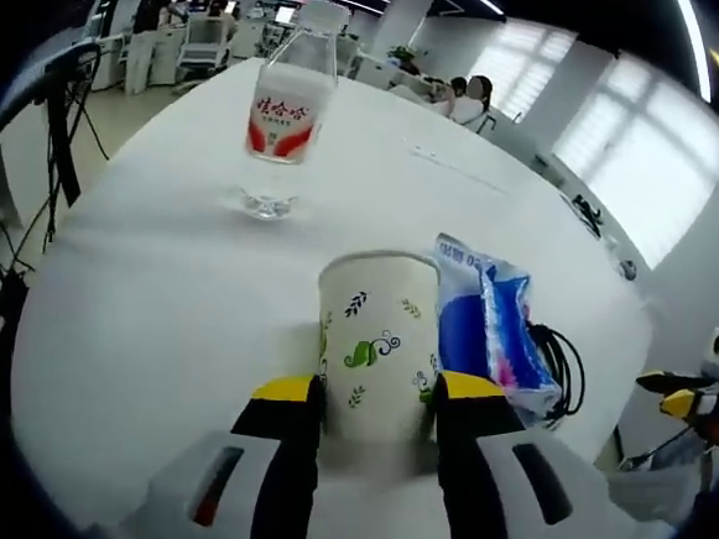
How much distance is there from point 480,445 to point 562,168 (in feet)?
10.26

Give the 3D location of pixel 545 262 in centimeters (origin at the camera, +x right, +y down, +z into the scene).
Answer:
(34.1, -1.0, 39.6)

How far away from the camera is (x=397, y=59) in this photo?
8.778 feet

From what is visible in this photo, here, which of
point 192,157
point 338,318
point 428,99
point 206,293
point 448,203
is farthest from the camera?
point 428,99

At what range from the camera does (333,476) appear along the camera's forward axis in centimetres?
11.1

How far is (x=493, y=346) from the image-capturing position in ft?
0.57

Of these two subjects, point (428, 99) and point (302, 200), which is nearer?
point (302, 200)

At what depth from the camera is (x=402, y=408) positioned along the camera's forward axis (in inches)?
3.51

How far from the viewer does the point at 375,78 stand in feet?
8.12

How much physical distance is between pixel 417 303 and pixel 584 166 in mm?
3010

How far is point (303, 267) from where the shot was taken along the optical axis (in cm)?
20.0

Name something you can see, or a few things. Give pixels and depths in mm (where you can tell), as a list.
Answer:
- blue packet (486,330): 180 mm
- paper cup (376,346): 98 mm
- clear plastic bottle (288,120)
- white table (159,299): 136 mm
- black cable (564,367)

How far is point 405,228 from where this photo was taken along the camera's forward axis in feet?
0.93

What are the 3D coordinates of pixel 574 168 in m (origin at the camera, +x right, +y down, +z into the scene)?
(2.237, -1.045, 1.895)

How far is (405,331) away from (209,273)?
0.14 metres

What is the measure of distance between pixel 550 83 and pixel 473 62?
6.276 ft

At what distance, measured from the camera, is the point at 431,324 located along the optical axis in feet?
0.36

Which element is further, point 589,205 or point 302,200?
point 589,205
